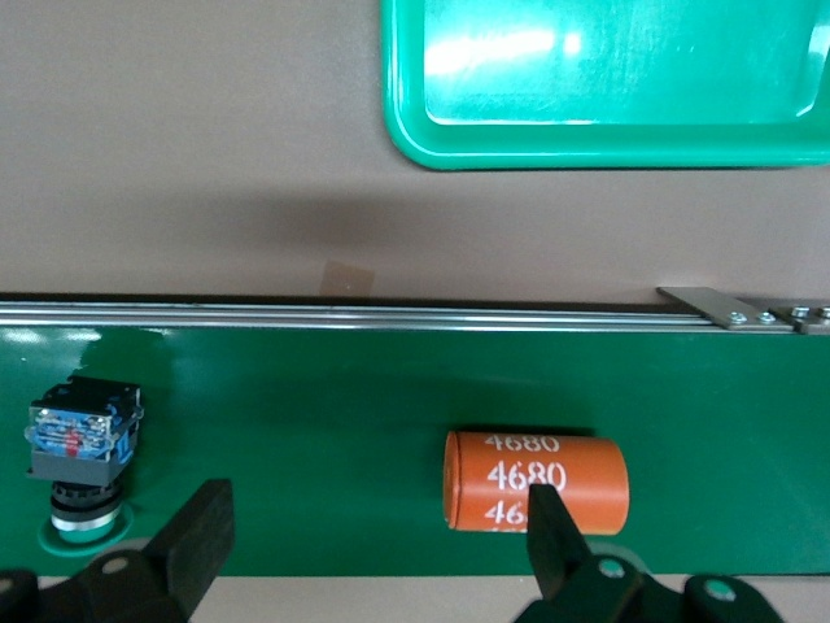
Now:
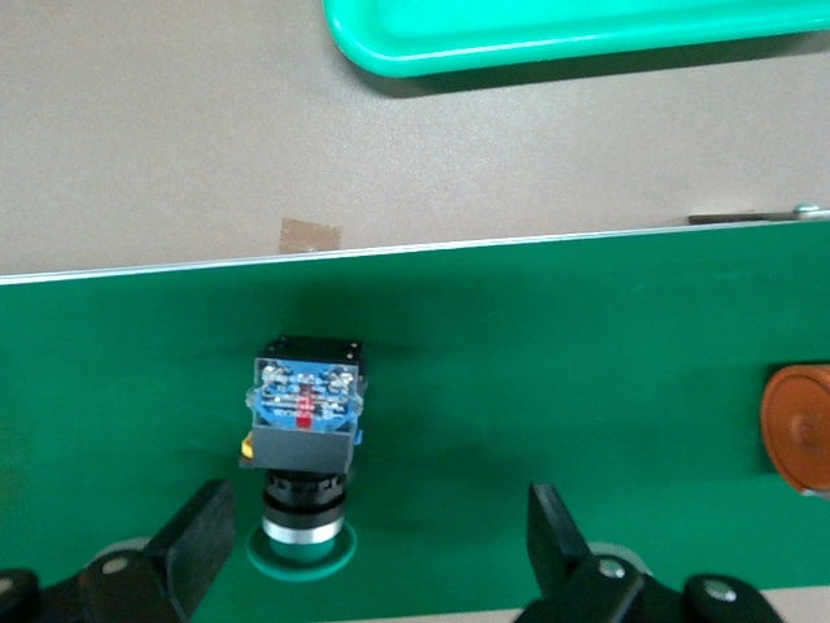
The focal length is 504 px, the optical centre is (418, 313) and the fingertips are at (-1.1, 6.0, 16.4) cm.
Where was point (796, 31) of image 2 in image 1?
[785, 165]
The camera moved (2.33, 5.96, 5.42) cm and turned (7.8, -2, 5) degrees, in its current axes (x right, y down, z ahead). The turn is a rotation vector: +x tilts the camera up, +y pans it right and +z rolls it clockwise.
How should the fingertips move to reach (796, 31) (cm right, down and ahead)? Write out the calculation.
Same point in image 1: (785, 165)
Lens distortion: small
With the camera's turn undone = (785, 165) rotated by (-7.8, 2, -5) degrees = (788, 203)
Parallax in y = 203 − 31 = 172 px
Pixels from centre = 203 − 313 = -110 px
Depth = (focal length × move down − pixels from centre × move ahead) ÷ parallax = (504 × 5.96 − (-110) × 5.42) ÷ 172 = (3003.84 − (-596.2)) ÷ 172 = 3600.04 ÷ 172 = 20.9 cm
Right of the camera ≈ 15.9 cm
Down from the camera ≈ -11.8 cm
Offset = (right, down, depth) − fingertips = (15.9, -11.8, 20.9) − (-1.1, 6.0, 16.4) = (17.0, -17.8, 4.5) cm
Is that point where the fingertips would close? no
